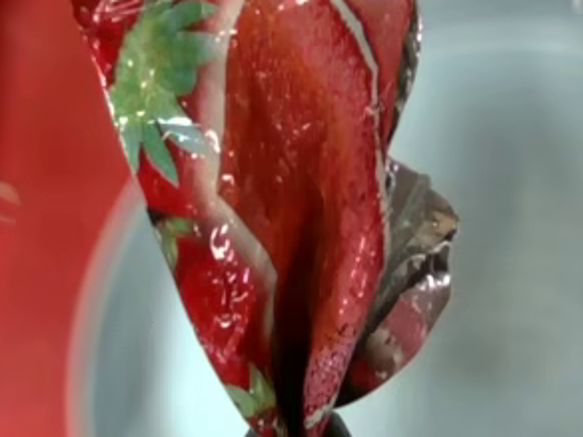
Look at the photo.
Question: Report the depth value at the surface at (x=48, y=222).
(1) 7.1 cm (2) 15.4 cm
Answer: 2

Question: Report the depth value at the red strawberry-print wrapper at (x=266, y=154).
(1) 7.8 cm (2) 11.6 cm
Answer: 1

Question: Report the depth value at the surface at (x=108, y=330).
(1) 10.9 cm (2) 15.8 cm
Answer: 2

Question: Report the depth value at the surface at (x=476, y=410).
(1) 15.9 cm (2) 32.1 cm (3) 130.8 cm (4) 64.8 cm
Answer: 1

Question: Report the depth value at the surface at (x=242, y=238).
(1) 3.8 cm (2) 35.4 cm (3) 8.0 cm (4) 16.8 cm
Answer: 3

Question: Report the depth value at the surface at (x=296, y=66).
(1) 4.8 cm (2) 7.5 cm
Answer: 2

